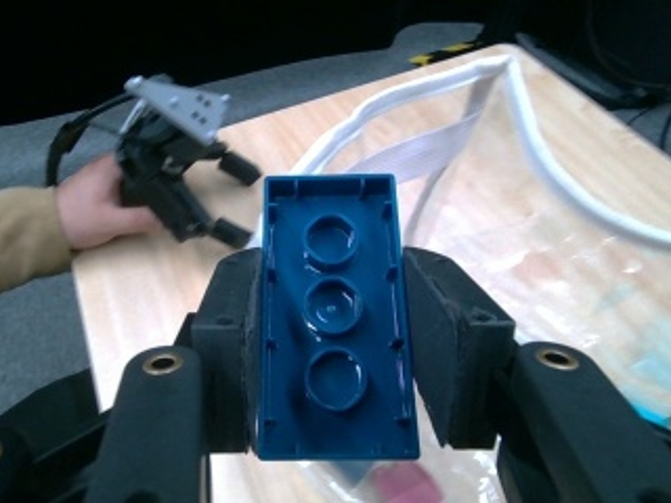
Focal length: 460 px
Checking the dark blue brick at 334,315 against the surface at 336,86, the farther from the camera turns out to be the surface at 336,86.
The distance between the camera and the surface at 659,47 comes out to 57.0 in.
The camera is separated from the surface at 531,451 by 2.6 in.
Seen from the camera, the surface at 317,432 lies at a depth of 3.4 in.
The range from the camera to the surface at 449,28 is 67.1 in.
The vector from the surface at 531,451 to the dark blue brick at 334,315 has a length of 1.7 in.
